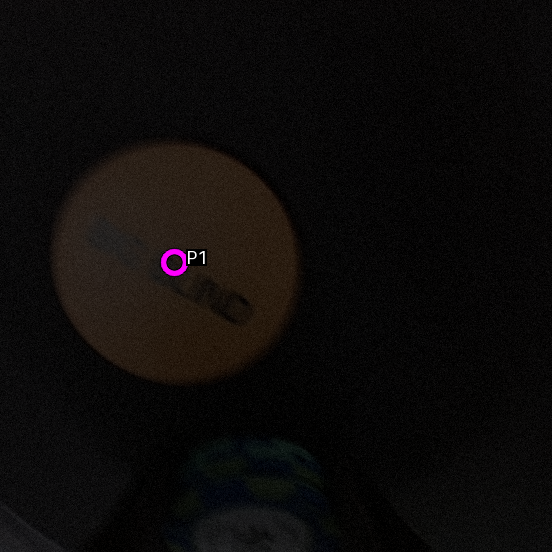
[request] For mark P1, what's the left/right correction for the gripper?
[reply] 0.6 inches to the left
